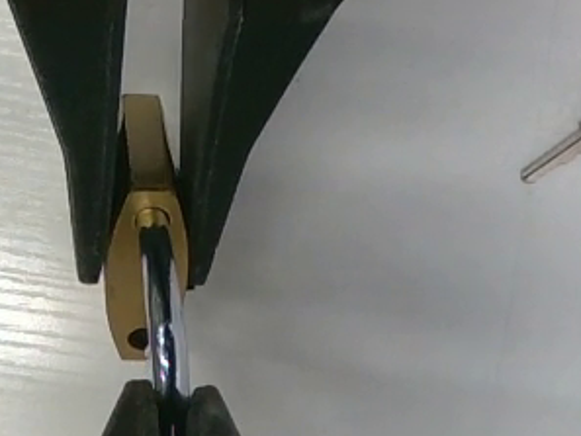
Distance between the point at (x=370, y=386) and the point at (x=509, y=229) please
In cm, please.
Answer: Around 6.0 centimetres
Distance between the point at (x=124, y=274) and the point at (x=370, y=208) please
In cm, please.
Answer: Around 8.8 centimetres
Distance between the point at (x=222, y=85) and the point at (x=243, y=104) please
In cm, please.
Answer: Around 0.6 centimetres
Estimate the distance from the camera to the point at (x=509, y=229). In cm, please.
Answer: Around 23.1 centimetres
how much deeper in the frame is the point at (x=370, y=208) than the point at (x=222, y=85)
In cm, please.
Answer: Around 9.0 centimetres
